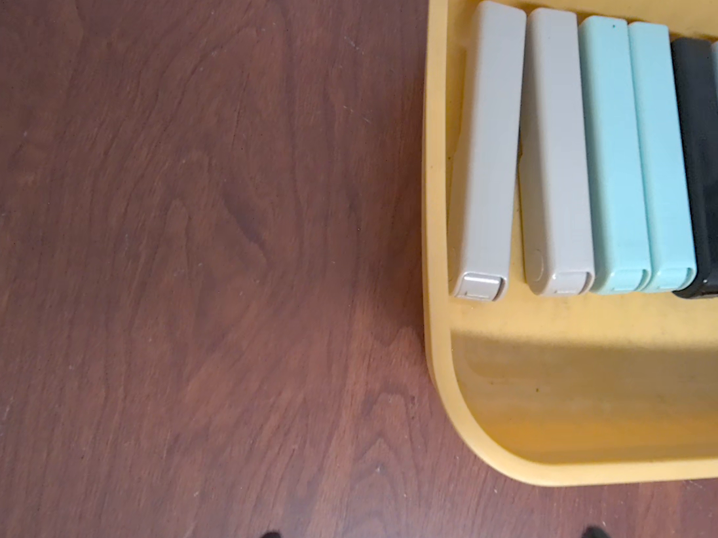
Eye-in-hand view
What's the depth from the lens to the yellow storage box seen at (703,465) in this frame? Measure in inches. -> Depth: 6.3 in.
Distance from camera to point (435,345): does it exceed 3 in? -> yes
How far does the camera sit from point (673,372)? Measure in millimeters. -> It's roughly 236 mm from the lens.
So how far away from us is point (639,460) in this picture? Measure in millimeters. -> The camera is 164 mm from point (639,460).
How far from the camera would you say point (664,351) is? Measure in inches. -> Its depth is about 9.4 in.
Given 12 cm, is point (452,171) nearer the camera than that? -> no
